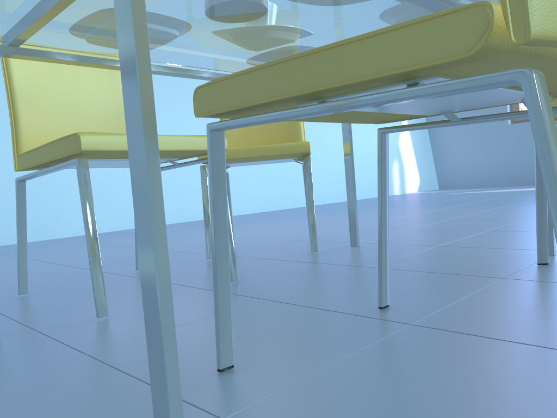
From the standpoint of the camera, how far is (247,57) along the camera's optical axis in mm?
1259

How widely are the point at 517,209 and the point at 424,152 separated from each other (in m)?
3.66

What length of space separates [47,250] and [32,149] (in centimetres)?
151

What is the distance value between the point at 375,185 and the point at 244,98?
16.4ft

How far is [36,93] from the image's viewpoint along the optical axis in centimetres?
128

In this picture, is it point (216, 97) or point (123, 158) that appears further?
point (123, 158)

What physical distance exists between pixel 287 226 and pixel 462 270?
1.62m

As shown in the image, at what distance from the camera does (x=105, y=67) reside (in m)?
1.09

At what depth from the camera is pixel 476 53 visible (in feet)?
1.20

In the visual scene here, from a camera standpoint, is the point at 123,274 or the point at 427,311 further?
the point at 123,274

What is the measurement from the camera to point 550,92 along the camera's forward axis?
0.60 meters

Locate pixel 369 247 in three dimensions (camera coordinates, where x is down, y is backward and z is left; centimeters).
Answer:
(13, -166, -31)

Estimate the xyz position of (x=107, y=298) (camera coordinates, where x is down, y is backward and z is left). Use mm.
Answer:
(218, -1177, 416)

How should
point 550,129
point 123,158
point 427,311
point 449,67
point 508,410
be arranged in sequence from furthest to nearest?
point 123,158, point 427,311, point 508,410, point 449,67, point 550,129

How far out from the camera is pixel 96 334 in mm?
874

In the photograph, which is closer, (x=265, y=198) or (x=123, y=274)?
(x=123, y=274)

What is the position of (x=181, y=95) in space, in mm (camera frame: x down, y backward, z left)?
(-894, -3804, 766)

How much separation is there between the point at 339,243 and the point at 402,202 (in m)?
2.39

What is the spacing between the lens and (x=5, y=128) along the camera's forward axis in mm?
2984

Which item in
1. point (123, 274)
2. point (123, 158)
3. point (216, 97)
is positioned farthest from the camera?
point (123, 274)

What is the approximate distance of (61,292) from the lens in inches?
51.2

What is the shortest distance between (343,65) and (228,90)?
17 centimetres

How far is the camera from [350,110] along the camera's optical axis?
0.47 metres
